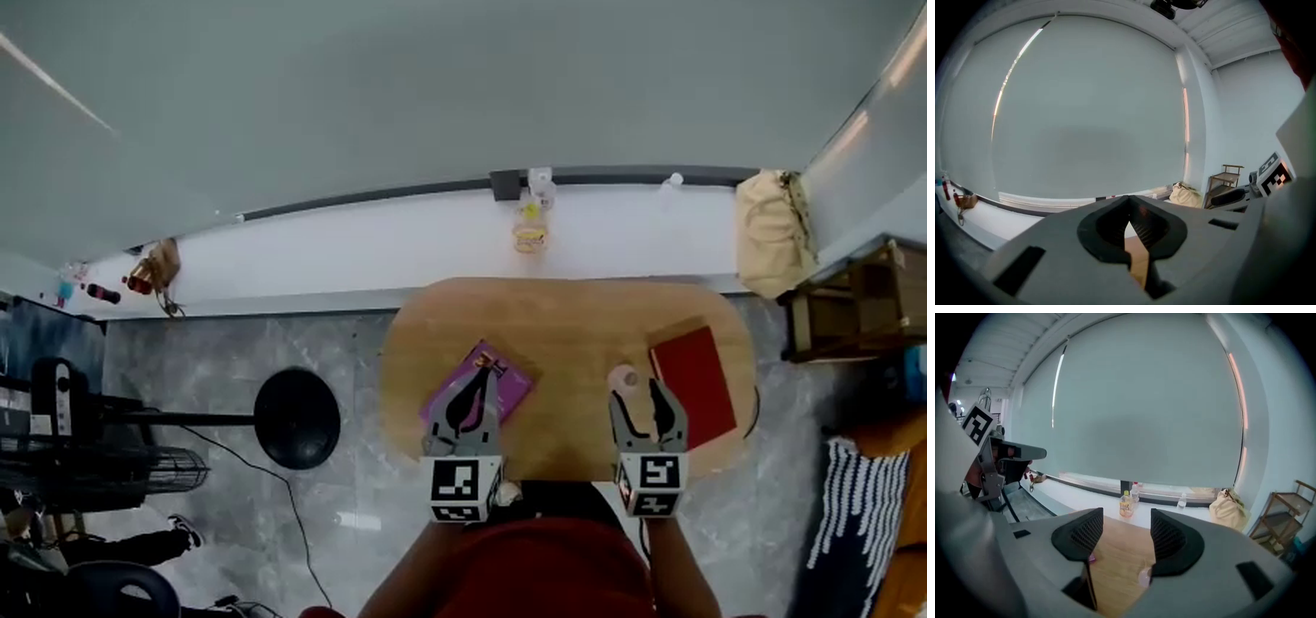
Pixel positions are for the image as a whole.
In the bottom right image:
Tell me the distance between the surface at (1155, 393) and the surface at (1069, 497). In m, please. Around 1.171 meters, point to point.
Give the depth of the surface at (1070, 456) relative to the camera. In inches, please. Depth: 31.6 inches.
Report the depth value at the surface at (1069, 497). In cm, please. 81.6 centimeters from the camera.
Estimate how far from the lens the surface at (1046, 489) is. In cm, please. About 91.0 centimeters.
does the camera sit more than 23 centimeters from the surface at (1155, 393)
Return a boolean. True
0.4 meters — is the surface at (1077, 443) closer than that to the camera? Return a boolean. False
